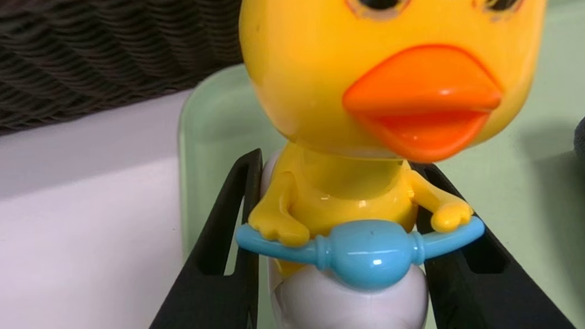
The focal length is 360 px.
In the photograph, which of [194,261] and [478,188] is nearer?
[194,261]

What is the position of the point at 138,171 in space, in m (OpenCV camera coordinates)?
(-0.088, 0.004, 0.209)

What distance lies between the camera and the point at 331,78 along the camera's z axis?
69mm

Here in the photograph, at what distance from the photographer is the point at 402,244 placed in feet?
0.290

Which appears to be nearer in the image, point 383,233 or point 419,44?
point 419,44

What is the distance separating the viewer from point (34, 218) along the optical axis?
0.204 m

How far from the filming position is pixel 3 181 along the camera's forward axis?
0.726 ft

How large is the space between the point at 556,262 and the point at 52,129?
28.7 cm

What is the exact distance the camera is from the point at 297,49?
0.069 meters

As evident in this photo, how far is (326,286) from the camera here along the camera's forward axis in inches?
3.59

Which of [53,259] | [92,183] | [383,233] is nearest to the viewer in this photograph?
[383,233]

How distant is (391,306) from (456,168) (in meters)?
0.110

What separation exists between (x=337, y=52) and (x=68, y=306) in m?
0.181

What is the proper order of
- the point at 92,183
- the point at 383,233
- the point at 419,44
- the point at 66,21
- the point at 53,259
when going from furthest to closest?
1. the point at 92,183
2. the point at 53,259
3. the point at 66,21
4. the point at 383,233
5. the point at 419,44

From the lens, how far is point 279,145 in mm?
199

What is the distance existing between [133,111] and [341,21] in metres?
0.201

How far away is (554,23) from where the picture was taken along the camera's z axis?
213 millimetres

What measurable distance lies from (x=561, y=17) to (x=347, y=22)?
223mm

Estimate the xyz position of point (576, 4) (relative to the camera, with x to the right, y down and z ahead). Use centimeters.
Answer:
(17.3, -9.8, 21.6)

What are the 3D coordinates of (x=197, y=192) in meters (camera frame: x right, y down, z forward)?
(-0.049, 0.015, 0.190)

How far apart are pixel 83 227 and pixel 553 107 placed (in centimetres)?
25.7

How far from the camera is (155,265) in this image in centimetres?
17.9

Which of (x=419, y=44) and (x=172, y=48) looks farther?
(x=172, y=48)
